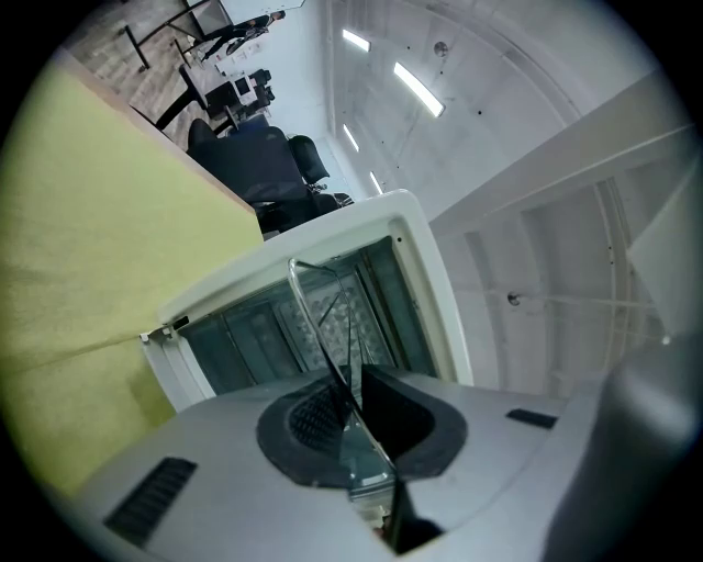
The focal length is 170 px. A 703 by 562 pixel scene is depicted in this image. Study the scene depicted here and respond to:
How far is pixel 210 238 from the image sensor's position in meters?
0.24

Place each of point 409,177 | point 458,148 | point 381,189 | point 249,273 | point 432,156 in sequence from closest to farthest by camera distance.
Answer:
point 249,273 < point 458,148 < point 432,156 < point 409,177 < point 381,189

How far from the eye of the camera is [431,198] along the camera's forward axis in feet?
10.23

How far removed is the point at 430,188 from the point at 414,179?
0.50 meters

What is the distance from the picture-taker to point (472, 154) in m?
1.83

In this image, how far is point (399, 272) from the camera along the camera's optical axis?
0.13m

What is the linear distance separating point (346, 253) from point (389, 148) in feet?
15.69

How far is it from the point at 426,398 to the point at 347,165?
19.414ft

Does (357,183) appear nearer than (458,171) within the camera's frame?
No

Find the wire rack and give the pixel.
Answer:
(320, 318)

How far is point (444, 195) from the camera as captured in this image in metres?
2.79

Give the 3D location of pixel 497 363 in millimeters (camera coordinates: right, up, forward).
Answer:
(3255, -1824, 2822)

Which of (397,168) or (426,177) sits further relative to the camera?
(397,168)

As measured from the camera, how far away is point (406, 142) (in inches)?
114.01

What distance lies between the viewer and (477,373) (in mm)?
3531

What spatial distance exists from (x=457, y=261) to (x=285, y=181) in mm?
3668

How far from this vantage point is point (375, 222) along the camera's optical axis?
108mm

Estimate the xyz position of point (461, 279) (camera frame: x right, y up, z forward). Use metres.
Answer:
(2.433, 0.089, 3.317)
